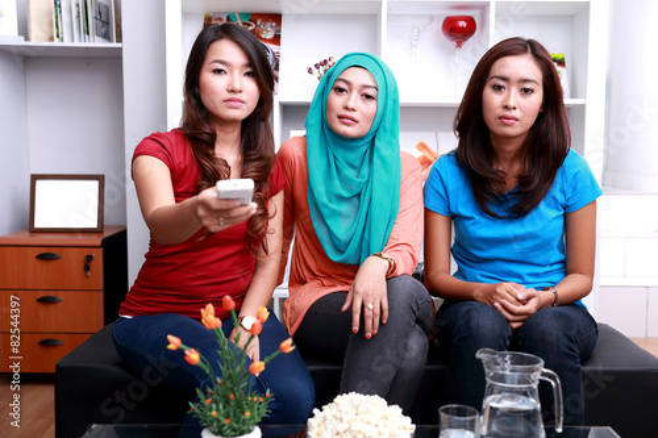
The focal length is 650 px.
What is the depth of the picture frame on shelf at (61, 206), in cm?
264.6
